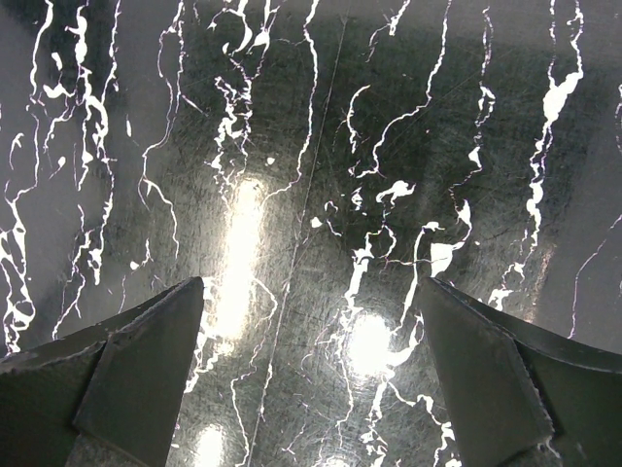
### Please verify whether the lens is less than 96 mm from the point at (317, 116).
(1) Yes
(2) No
2

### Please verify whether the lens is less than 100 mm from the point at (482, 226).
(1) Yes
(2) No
2

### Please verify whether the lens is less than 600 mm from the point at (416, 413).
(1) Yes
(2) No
1

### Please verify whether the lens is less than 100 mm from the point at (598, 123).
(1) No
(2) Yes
1

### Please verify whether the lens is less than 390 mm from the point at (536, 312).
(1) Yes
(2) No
1

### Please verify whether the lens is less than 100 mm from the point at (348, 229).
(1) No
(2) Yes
1

